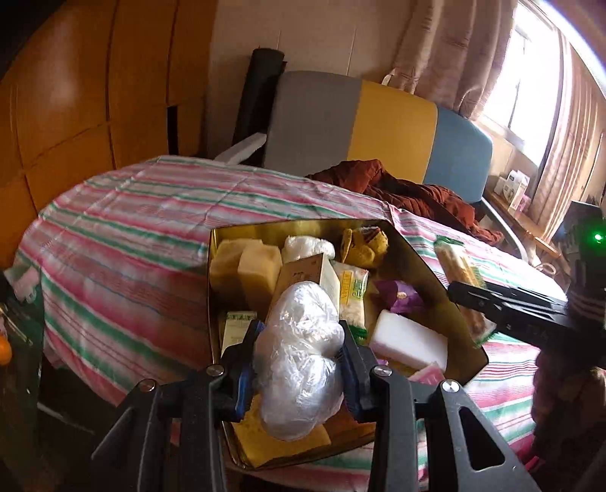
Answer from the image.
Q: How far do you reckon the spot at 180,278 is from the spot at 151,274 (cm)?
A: 4.8cm
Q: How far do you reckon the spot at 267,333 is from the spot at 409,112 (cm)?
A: 113.5cm
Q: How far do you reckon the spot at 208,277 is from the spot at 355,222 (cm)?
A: 23.4cm
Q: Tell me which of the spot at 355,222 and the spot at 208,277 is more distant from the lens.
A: The spot at 355,222
